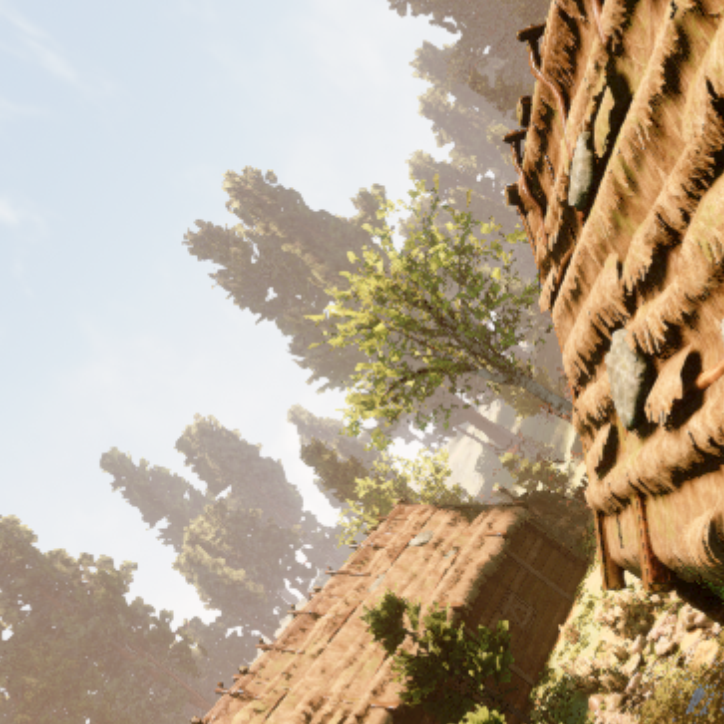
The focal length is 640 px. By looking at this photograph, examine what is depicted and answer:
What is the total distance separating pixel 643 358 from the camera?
20.0 ft

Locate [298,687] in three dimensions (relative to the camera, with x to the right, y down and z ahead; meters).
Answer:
(-1.83, 10.02, 20.29)

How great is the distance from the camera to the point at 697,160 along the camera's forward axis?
4291 mm

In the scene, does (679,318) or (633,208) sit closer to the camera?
(679,318)

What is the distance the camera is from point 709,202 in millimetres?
4256

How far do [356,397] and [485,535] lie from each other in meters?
8.89

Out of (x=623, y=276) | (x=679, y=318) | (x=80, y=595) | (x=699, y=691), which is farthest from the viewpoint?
(x=80, y=595)

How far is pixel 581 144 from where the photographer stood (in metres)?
6.57

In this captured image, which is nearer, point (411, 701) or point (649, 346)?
point (649, 346)

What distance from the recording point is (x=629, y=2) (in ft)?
17.3

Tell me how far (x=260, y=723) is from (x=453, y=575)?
7.65m

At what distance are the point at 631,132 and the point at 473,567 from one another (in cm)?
1993

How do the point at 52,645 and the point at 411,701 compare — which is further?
the point at 52,645

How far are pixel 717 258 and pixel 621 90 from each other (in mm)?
2473

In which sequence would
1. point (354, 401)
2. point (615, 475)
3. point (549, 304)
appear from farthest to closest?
point (354, 401) > point (549, 304) > point (615, 475)

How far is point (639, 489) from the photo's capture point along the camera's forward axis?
708 cm

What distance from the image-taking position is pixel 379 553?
85.4ft

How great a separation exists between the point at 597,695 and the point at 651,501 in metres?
12.9

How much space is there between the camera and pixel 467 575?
2251cm

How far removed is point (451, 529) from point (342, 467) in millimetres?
37929

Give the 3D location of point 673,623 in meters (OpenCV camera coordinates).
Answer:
(7.67, 6.38, 15.06)

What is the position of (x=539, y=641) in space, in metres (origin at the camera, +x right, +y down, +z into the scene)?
(6.18, 9.53, 21.56)

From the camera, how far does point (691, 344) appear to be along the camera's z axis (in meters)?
5.18
